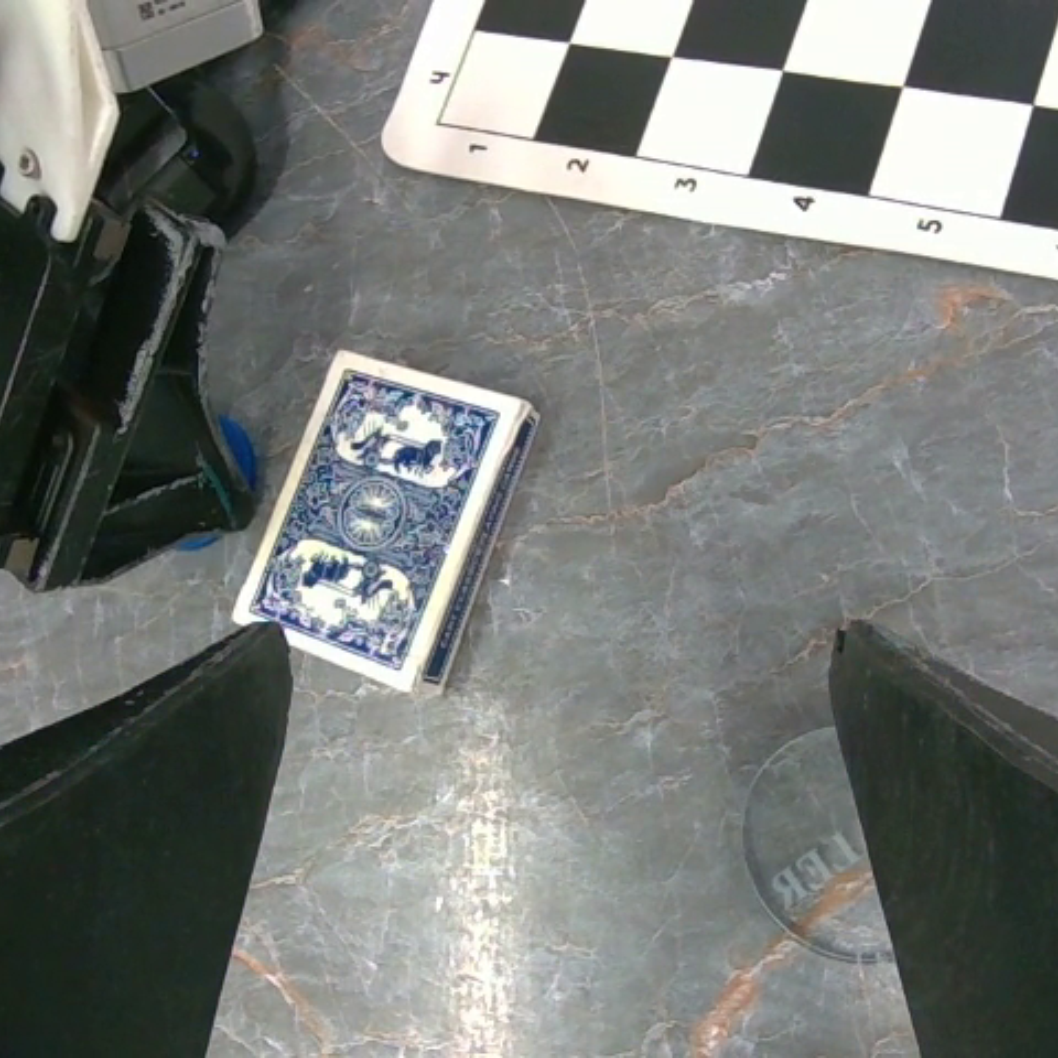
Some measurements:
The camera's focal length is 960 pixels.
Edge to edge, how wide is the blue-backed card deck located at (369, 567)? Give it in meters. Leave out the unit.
0.066

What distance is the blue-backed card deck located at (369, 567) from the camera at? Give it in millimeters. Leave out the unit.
276

